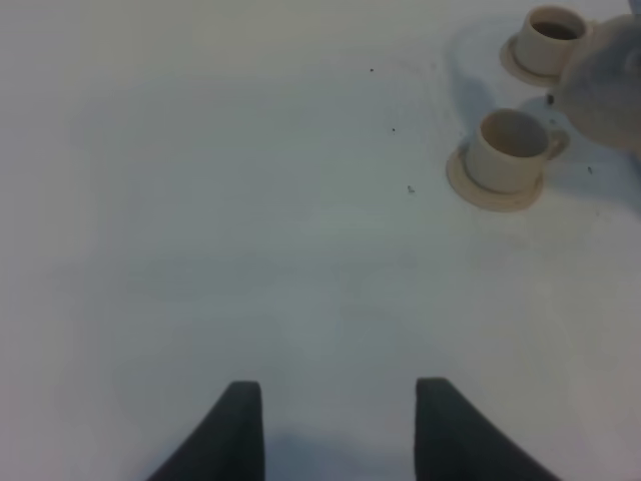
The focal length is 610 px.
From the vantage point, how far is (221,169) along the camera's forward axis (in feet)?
1.404

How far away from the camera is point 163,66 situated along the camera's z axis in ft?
1.599

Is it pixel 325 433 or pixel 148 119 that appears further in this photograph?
pixel 148 119

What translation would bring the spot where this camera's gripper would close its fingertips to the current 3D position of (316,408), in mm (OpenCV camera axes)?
(-8, 60, 210)

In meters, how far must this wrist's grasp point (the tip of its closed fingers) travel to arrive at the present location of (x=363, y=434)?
0.216

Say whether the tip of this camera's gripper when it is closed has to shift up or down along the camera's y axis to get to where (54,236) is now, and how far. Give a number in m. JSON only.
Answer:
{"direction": "up", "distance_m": 0.035}

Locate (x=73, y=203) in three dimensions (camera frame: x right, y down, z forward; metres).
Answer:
(-0.167, -0.027, 0.405)

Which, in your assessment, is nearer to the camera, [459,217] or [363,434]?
[363,434]

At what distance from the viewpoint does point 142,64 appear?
1.598 feet

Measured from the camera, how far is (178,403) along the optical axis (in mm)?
332

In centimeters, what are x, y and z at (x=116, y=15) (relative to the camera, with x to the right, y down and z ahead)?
(-17.7, -19.4, 51.9)

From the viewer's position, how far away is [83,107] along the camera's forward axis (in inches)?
17.97

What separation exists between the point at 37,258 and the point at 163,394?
12.5 centimetres

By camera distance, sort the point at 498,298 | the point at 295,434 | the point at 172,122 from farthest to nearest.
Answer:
the point at 172,122
the point at 498,298
the point at 295,434

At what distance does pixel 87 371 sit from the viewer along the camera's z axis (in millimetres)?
339

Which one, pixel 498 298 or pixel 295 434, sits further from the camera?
pixel 498 298

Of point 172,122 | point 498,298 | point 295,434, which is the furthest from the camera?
point 172,122

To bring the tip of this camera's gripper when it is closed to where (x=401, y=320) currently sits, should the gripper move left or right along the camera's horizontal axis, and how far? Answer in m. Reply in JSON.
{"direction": "right", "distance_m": 0.042}

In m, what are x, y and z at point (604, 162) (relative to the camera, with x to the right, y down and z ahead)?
(0.207, -0.061, 0.456)

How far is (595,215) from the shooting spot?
0.425 metres

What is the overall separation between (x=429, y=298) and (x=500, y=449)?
0.289m

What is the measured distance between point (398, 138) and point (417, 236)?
0.091 m

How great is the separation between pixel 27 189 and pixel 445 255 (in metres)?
0.281

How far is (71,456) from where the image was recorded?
31.4cm

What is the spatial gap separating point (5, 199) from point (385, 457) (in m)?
0.292

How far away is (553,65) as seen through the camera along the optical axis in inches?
19.61

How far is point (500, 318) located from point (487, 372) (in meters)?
0.038
